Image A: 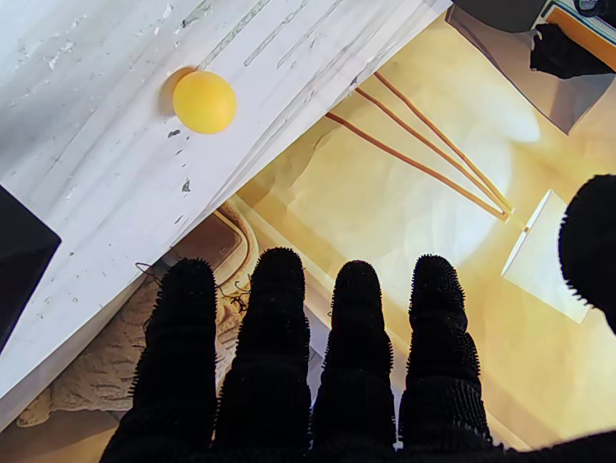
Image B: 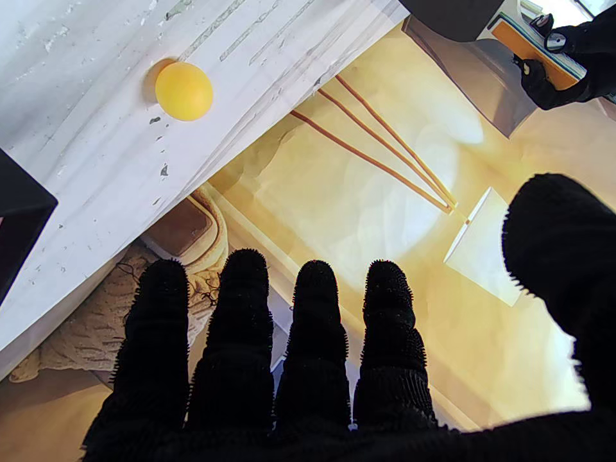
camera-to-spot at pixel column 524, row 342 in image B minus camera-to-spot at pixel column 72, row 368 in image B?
8.1 inches
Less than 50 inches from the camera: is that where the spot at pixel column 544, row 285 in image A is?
yep
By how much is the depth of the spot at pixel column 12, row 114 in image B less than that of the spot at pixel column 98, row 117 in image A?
2.0 inches
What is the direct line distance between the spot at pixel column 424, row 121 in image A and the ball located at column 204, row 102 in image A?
22.6 inches
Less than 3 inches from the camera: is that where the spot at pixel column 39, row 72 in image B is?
nope
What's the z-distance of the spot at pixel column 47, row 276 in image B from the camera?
12.8 inches
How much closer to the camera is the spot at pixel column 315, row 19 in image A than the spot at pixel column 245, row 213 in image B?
9.4 inches
